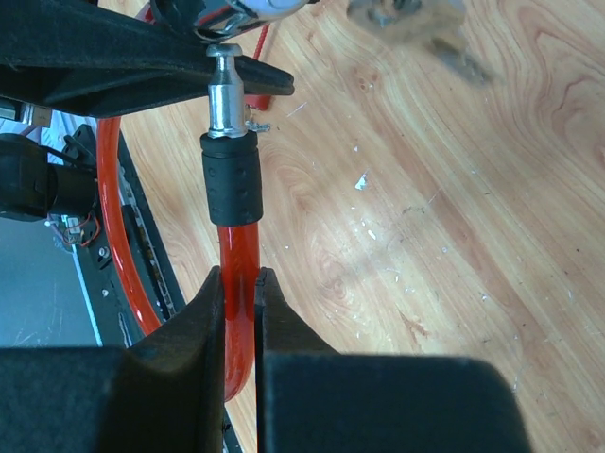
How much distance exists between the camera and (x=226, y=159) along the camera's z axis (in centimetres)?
10.8

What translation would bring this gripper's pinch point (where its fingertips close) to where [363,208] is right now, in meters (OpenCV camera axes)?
(0.068, -0.033, 0.181)

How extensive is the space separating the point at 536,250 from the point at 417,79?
146 mm

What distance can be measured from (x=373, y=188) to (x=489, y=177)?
0.263ft

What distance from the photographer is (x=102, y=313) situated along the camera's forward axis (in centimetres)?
49.0

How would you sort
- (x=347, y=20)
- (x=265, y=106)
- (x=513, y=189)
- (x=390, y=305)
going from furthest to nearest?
(x=265, y=106) > (x=347, y=20) > (x=390, y=305) > (x=513, y=189)

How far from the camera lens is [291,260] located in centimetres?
35.9

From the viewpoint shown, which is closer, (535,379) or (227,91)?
(227,91)

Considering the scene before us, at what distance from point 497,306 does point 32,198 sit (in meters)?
0.445

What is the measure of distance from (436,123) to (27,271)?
0.628 meters

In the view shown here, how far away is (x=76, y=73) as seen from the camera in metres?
0.118

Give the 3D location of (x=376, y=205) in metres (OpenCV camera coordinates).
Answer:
(0.057, -0.017, 0.323)

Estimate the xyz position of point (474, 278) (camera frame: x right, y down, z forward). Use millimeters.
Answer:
(114, 35, 285)

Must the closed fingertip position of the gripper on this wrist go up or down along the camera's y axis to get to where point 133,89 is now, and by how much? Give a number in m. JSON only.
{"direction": "up", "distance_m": 0.067}

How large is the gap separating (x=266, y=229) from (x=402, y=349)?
15.4 centimetres

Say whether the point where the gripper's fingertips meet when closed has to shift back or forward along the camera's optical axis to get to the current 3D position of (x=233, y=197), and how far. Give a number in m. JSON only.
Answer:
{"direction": "back", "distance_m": 0.036}

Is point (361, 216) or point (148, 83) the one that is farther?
point (361, 216)

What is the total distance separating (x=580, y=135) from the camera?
0.260 meters

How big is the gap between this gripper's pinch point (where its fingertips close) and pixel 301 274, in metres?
0.207

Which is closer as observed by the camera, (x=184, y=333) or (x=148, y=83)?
(x=184, y=333)

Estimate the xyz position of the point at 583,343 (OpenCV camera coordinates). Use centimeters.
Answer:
(16.4, 6.9, 25.4)

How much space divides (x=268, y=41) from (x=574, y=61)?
0.804 ft

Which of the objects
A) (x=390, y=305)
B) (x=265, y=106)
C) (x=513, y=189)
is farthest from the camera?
(x=265, y=106)

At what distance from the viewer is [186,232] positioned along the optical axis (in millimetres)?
429

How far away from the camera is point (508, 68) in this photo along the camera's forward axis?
28.3 centimetres

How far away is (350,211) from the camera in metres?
0.334

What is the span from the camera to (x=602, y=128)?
0.839 ft
